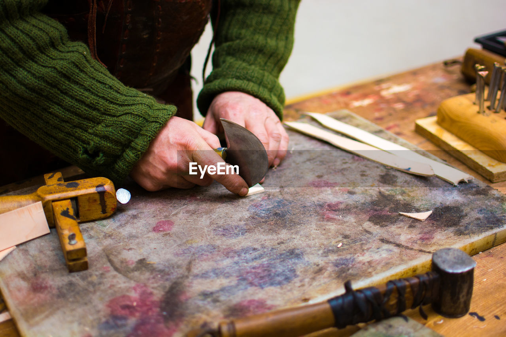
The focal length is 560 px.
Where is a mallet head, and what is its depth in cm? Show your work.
Position in the image: (453, 282)
Edge pixels: (453, 248), (453, 317)
Apparent span = 317 - 248 = 69 px
Physical span ≈ 7.5 cm
Depth = focal length * physical span / apparent span = 560 * 7.5 / 69 = 60.9 cm
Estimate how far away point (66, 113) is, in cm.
72.2
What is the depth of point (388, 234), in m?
0.717
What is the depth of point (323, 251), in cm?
68.6
